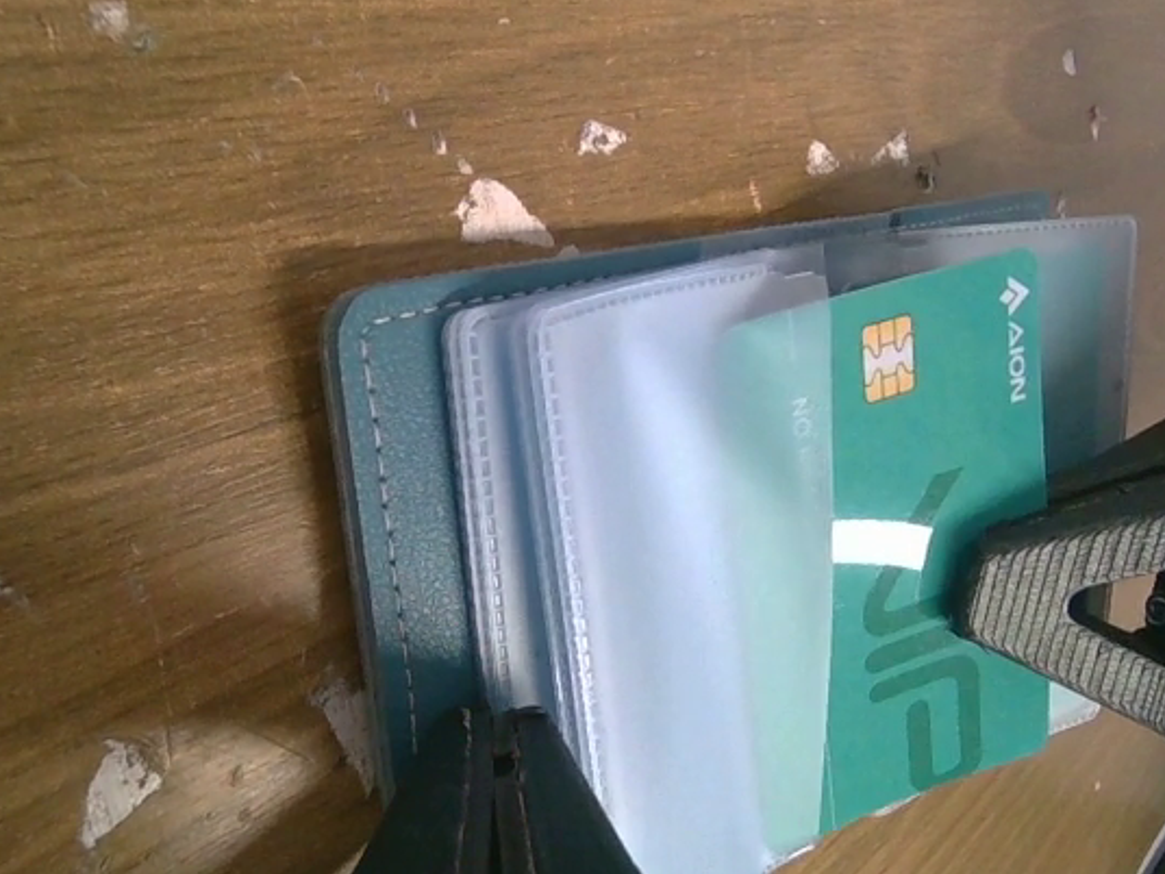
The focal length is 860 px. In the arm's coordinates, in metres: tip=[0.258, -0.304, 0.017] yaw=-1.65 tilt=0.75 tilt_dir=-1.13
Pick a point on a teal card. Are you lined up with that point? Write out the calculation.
Teal card: pixel (935, 351)
Spot straight below the gripper: (457, 741)
Gap right in the picture ≈ 0.067 m
Gap up in the picture ≈ 0.045 m
Picture right, in the arm's axes = (cos(yaw), sin(yaw)) = (cos(-1.65), sin(-1.65)) = (-0.079, -0.997)
Picture up, in the arm's axes = (-sin(yaw), cos(yaw)) = (0.997, -0.079)
Move = gap right × picture right + gap up × picture up = 0.067 × (-0.079, -0.997) + 0.045 × (0.997, -0.079) = (0.040, -0.070) m
Goal = tip + move = (0.258, -0.304) + (0.040, -0.070) = (0.298, -0.374) m
Length of the move = √(0.040² + (-0.070)²) = 0.081 m
Lined up (within 0.02 m)? 0.081 ≥ 0.02, so no
